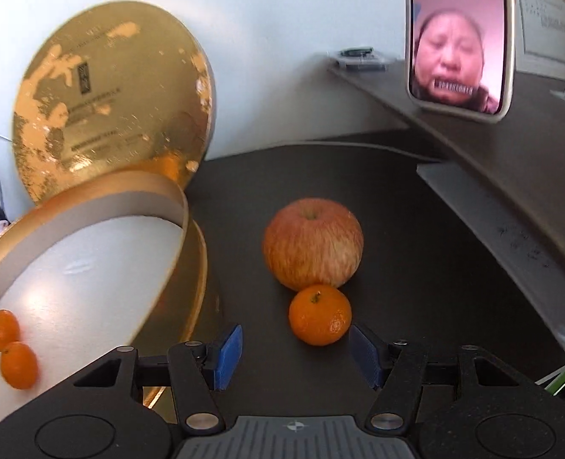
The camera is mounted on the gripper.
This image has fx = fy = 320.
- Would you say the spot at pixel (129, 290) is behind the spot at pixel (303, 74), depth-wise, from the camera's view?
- No
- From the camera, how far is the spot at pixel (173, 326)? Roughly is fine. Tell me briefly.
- Around 18 cm.
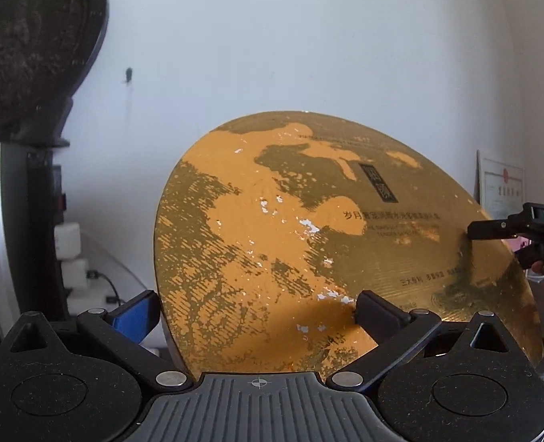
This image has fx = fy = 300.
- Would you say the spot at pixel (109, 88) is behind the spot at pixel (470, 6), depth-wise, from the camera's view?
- No
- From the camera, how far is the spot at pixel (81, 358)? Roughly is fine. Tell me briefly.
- Around 6 cm.
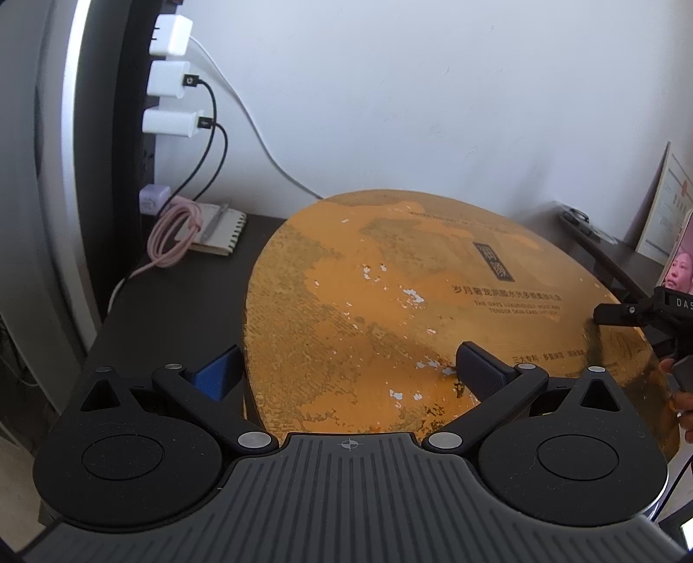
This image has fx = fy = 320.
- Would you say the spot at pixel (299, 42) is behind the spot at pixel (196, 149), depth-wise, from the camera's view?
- No
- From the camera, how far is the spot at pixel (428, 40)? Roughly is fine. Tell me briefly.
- Around 37 cm.
